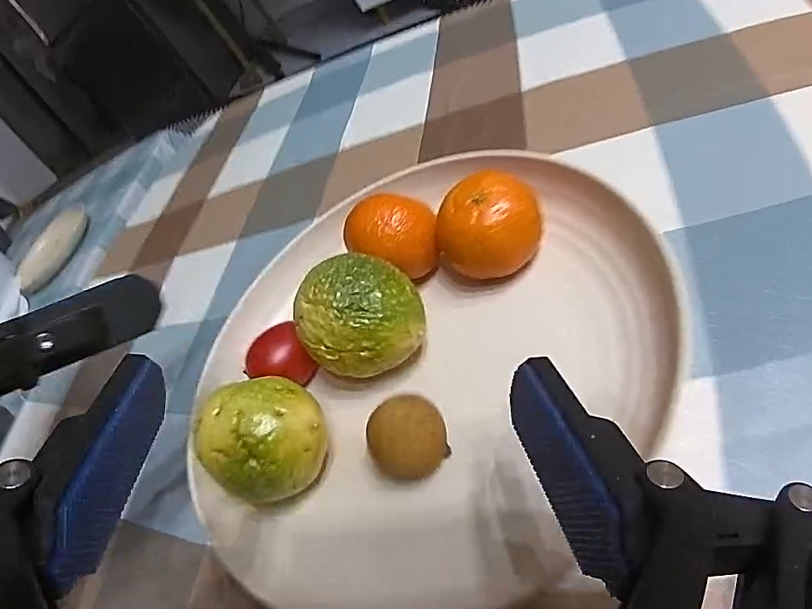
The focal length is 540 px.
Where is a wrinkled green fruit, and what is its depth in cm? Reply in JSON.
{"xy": [359, 315], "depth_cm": 18.8}
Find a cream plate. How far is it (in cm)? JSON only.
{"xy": [619, 289], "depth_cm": 17.3}
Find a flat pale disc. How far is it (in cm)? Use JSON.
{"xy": [56, 237], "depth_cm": 88.3}
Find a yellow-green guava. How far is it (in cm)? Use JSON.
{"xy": [261, 439], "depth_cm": 16.9}
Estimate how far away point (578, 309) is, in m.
0.18
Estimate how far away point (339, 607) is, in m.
0.14
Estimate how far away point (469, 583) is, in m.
0.13
